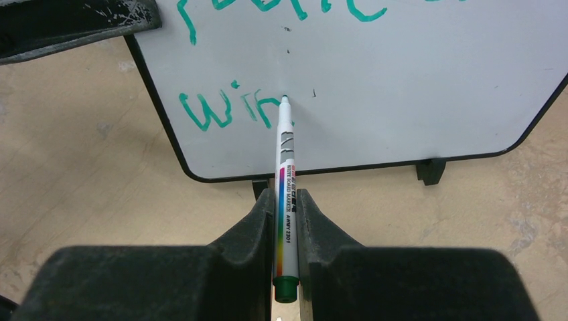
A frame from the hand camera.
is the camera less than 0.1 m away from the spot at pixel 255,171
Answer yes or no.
No.
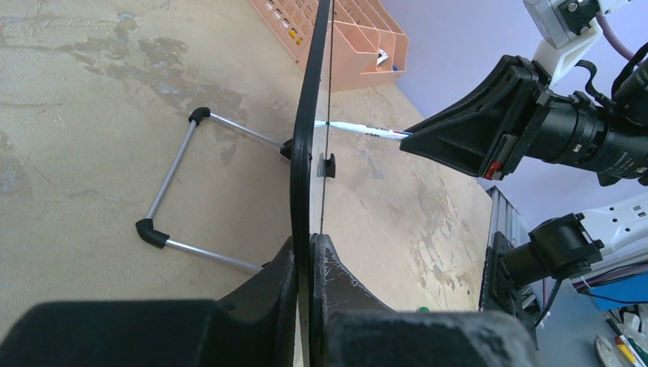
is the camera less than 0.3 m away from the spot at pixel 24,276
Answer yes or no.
Yes.
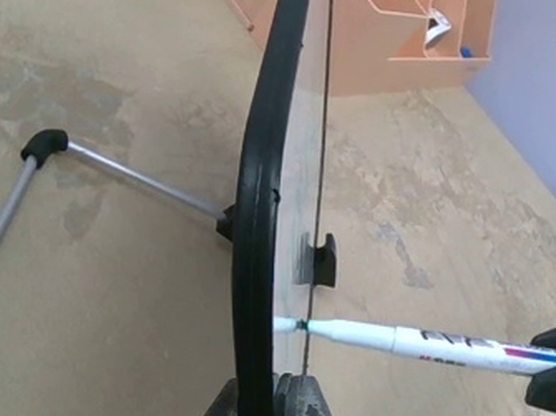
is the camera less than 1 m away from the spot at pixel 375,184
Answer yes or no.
Yes.
